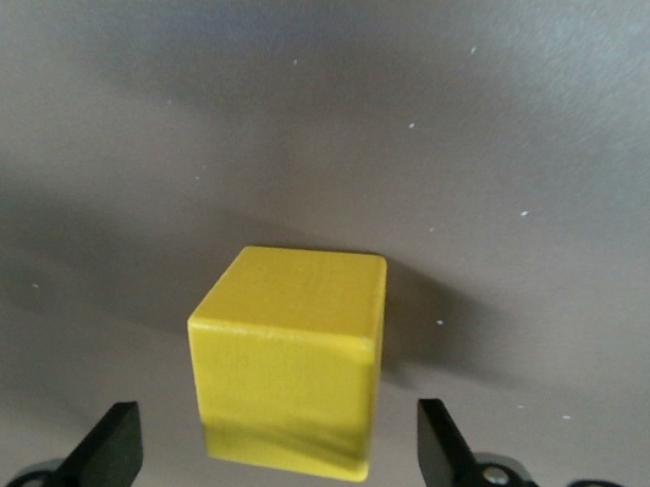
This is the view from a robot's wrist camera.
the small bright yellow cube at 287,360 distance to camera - 4.9 inches
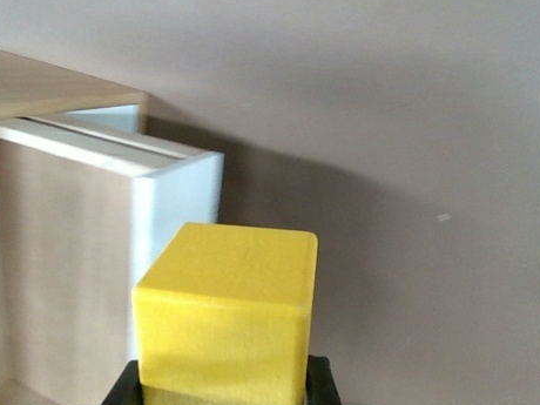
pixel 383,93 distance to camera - 14.4 inches
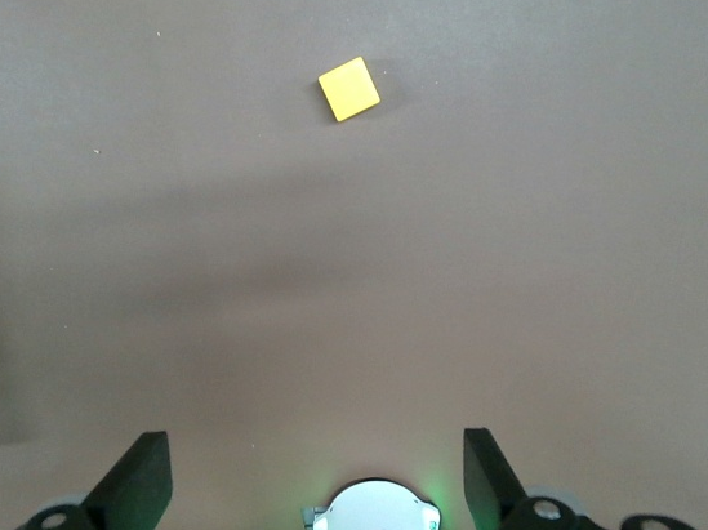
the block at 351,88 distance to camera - 20.4 inches
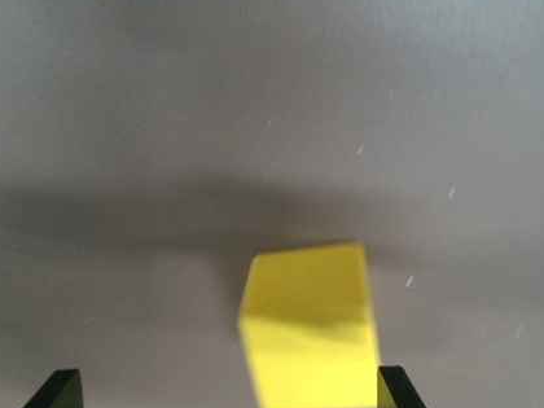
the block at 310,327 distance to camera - 7.6 inches
